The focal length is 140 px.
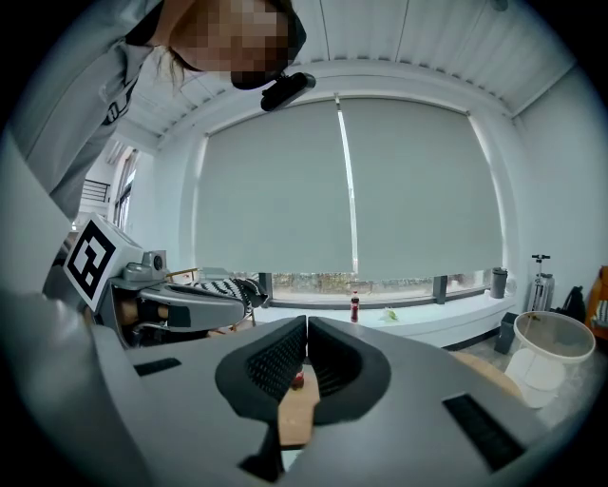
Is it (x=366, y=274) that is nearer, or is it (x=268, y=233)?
(x=366, y=274)

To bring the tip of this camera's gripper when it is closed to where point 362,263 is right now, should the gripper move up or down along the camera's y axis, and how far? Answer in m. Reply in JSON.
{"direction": "down", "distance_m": 0.107}

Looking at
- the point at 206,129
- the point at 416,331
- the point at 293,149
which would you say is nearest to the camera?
the point at 416,331

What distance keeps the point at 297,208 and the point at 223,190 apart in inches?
36.04

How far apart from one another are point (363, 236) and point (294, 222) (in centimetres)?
60.4

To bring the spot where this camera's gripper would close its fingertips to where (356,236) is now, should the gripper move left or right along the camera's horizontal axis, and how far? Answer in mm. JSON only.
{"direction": "right", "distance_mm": 420}

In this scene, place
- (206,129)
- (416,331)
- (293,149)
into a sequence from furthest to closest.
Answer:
(206,129) > (293,149) > (416,331)

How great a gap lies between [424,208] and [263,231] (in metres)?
1.464

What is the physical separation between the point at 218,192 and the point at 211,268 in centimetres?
93.2

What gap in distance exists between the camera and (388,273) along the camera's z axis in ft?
3.572

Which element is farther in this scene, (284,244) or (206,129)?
(206,129)

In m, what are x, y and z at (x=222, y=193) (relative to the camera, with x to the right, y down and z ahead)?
(-0.939, -0.570, 1.430)

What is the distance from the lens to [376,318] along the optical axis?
1.026m

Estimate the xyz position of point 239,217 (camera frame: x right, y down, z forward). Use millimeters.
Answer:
(-678, -276, 1372)

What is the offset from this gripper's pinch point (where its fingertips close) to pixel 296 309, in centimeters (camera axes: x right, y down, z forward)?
(-8.6, 57.2, 120.2)

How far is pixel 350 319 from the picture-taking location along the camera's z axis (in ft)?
3.483

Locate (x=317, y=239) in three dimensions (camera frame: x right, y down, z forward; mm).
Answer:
(95, -44, 1210)

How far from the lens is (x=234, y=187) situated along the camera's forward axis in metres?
1.397

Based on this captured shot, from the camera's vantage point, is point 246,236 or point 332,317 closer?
point 332,317

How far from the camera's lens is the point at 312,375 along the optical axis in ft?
1.566

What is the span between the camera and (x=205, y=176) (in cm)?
150.5

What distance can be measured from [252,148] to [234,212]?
74.2cm

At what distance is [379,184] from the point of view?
1108mm

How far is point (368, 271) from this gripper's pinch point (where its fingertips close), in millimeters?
1152

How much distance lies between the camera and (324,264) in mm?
1196

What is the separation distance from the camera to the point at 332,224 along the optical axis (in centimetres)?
118.7

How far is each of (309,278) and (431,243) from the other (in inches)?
46.09
